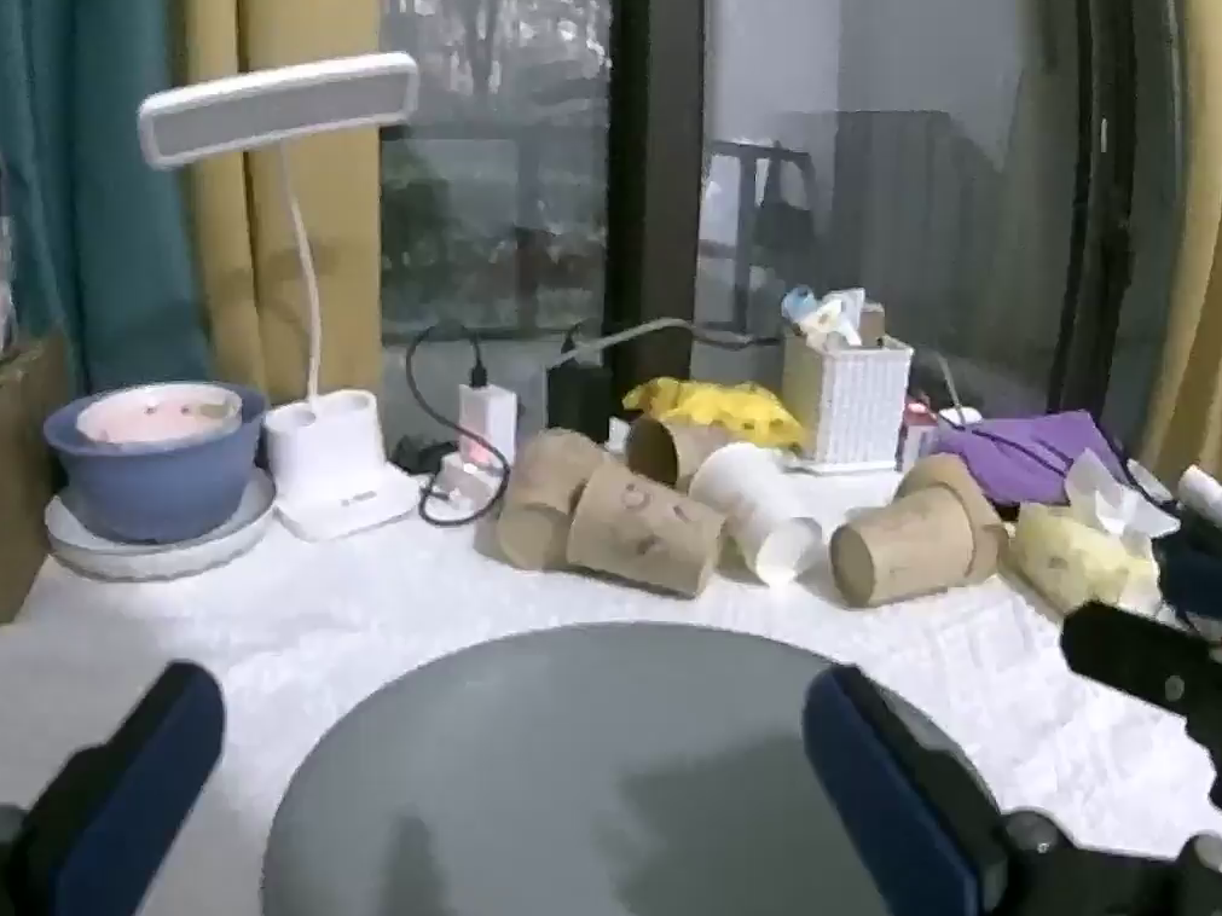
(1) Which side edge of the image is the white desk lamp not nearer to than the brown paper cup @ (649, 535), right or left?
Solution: right
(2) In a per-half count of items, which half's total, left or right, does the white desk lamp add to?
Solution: left
